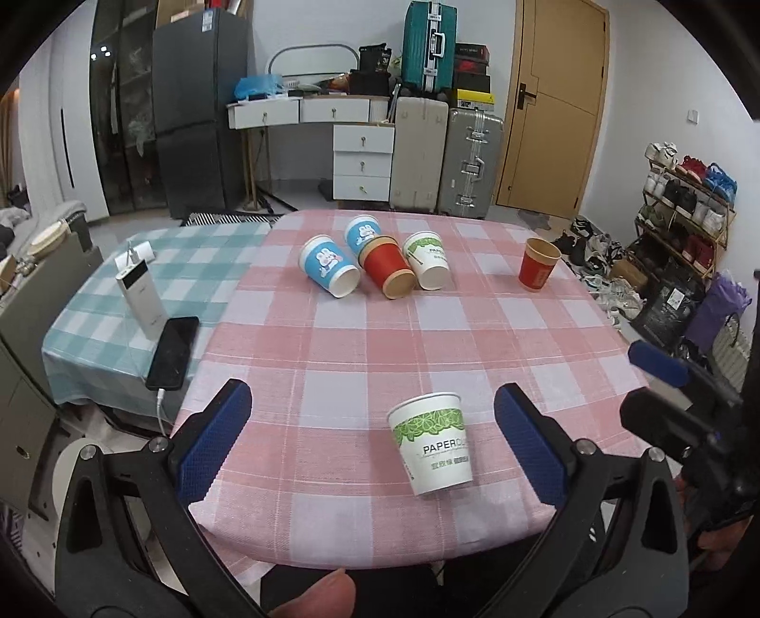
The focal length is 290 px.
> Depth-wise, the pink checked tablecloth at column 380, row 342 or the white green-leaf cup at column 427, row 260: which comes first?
The pink checked tablecloth.
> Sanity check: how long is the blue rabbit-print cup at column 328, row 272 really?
4 inches.
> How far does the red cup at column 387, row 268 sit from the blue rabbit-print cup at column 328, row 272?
3 inches.
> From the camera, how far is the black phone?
17 inches.
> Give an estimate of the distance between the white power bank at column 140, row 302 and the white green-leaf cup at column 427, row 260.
21 inches.
